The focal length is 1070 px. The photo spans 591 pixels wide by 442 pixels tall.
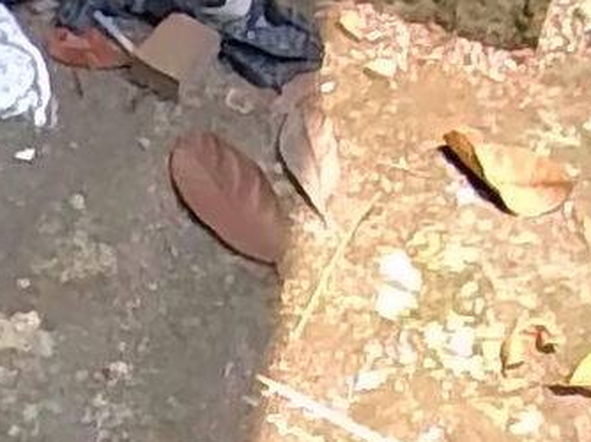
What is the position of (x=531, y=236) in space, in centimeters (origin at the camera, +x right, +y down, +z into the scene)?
(20.0, 1.3, 91.2)

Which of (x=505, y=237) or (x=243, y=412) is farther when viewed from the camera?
(x=505, y=237)

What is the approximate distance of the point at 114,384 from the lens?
792 millimetres

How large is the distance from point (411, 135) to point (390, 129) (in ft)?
0.065

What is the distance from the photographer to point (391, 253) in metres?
0.890

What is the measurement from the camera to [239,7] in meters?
1.016

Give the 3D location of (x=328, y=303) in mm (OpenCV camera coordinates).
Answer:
(26, 66, 850)

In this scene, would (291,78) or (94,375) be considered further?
(291,78)

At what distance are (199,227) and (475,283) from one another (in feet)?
0.755

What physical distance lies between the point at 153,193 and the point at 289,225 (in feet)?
0.390

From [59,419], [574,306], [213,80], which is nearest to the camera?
[59,419]

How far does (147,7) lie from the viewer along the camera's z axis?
100.4 centimetres

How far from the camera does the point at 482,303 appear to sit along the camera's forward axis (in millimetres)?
861

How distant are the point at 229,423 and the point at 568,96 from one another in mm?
463

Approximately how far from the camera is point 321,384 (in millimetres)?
812

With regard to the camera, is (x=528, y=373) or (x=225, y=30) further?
(x=225, y=30)

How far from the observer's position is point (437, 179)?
93.9 centimetres

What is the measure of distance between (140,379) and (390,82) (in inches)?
14.94

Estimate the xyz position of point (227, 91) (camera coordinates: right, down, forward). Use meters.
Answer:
(-0.062, -0.118, 0.970)

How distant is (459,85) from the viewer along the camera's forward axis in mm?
1009

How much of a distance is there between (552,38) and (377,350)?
1.306ft

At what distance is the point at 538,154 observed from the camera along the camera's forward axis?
960 mm

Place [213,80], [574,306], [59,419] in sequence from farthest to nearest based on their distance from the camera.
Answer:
1. [213,80]
2. [574,306]
3. [59,419]
